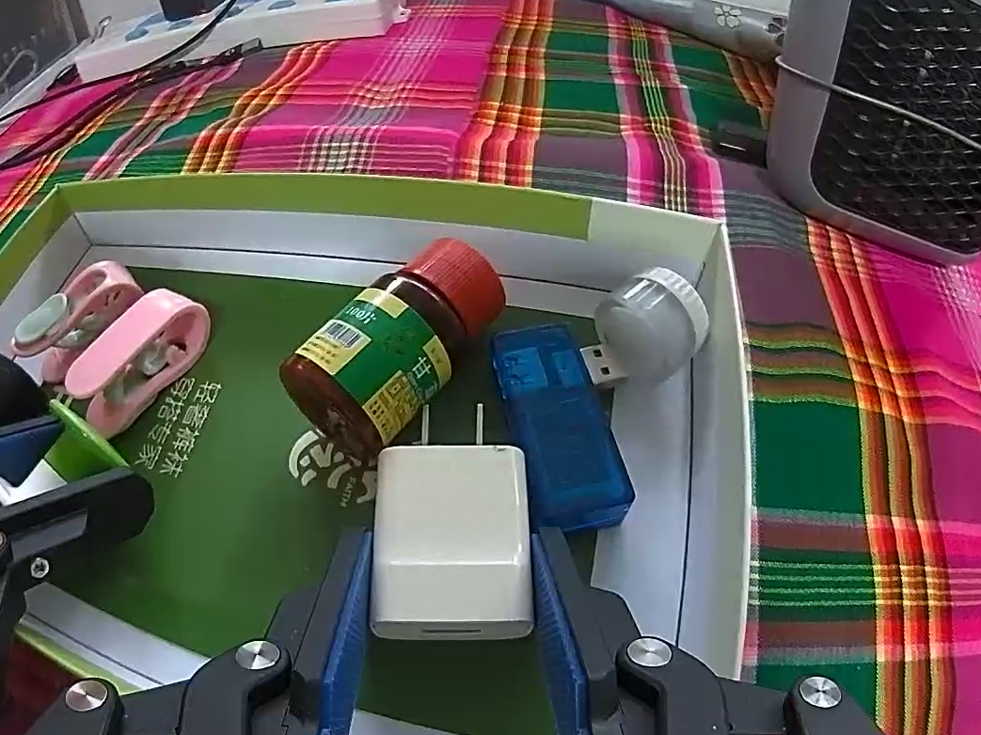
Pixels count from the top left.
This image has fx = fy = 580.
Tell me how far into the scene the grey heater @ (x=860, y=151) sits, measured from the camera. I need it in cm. The grey heater @ (x=860, y=151) sits about 15.3 cm away.
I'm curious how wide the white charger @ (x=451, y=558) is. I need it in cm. 3.1 cm
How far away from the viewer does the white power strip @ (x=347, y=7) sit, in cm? About 29.5 cm.
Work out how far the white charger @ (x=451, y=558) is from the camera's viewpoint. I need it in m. 0.111 m, roughly.
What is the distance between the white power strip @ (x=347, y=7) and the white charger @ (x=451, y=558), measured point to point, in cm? Around 33.5 cm, point to point.
